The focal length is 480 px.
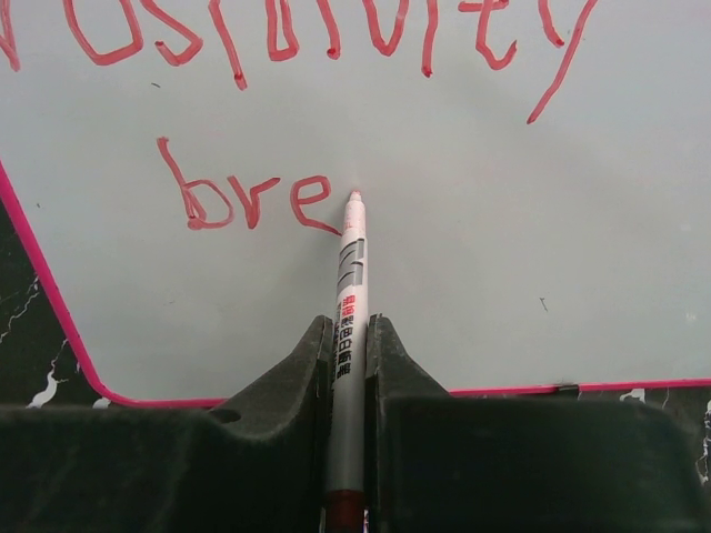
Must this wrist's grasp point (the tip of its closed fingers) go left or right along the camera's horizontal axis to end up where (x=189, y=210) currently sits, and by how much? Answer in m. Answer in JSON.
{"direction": "left", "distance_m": 0.068}

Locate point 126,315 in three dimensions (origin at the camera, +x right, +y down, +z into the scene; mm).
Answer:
(-108, 24, 233)

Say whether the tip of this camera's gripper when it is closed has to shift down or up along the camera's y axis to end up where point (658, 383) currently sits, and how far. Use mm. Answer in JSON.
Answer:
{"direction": "down", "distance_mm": 53}

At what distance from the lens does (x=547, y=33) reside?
0.549 ft

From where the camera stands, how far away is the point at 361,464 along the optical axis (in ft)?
0.307

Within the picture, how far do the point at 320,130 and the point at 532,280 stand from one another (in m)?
0.125

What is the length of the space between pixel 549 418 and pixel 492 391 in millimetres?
262

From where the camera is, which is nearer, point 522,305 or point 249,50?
point 249,50

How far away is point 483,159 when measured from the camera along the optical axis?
0.194 m

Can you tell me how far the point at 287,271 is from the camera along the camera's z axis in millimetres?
222

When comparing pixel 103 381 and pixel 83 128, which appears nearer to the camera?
pixel 83 128

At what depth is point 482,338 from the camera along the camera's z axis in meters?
0.253

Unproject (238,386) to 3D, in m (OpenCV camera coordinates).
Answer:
(-0.063, 0.066, 0.265)

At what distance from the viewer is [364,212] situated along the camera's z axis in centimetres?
20.6

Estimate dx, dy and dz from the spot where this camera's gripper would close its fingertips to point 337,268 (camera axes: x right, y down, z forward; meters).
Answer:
(-0.008, -0.018, 0.073)

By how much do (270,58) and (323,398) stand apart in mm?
123

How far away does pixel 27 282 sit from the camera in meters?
0.312

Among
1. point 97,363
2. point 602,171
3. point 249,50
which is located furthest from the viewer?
point 97,363

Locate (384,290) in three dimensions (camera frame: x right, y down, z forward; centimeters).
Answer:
(1.4, 1.2, 23.1)

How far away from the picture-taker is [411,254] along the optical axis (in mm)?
220

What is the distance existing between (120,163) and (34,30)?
49 mm

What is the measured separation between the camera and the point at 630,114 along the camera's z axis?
7.29 inches

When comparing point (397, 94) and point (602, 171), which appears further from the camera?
point (602, 171)

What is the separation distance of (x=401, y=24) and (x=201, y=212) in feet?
0.351

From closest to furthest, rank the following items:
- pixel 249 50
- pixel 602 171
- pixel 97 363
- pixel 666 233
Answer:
pixel 249 50
pixel 602 171
pixel 666 233
pixel 97 363

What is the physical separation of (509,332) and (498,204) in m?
0.079

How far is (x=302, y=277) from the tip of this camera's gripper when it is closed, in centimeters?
8.0
